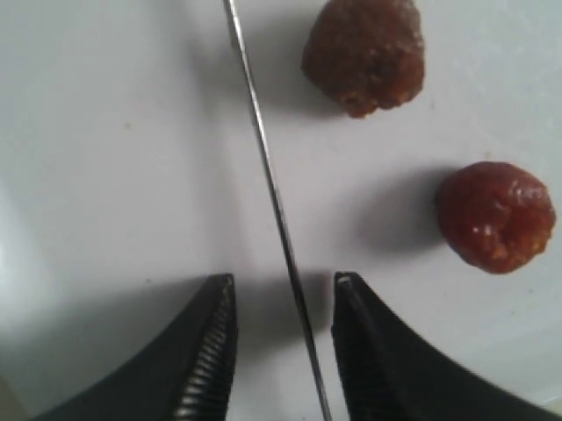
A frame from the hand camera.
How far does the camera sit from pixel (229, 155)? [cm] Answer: 11.3 centimeters or so.
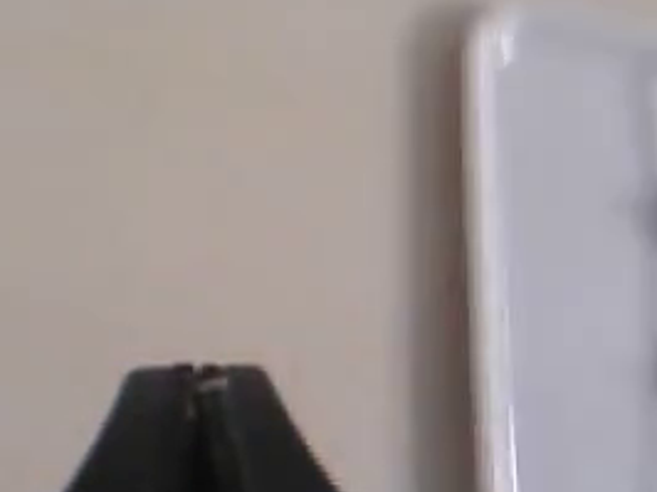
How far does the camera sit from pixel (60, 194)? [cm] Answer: 34.8 centimeters or so.
